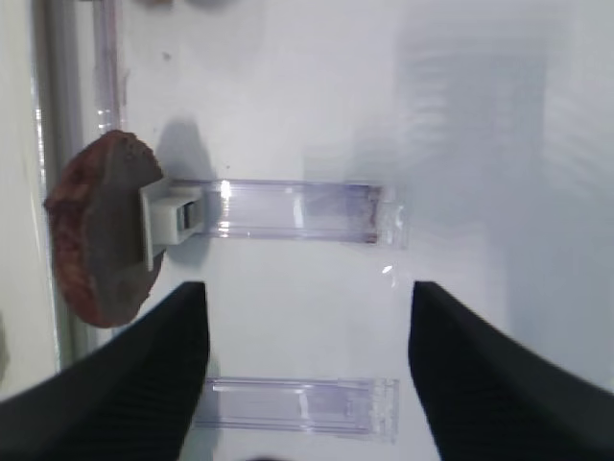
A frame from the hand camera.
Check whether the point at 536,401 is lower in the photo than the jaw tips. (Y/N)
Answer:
Y.
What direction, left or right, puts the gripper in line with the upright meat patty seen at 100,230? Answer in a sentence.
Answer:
To reach the upright meat patty seen at 100,230, the hand has to go left.
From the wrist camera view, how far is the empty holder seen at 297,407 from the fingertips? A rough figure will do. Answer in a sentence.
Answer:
Measured from the fingertips, the empty holder seen at 297,407 is 21 cm away.
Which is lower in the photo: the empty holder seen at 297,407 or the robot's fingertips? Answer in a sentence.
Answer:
In the photo, the empty holder seen at 297,407 appears lower than the robot's fingertips.
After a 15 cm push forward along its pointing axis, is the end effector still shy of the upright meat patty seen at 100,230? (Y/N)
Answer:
N
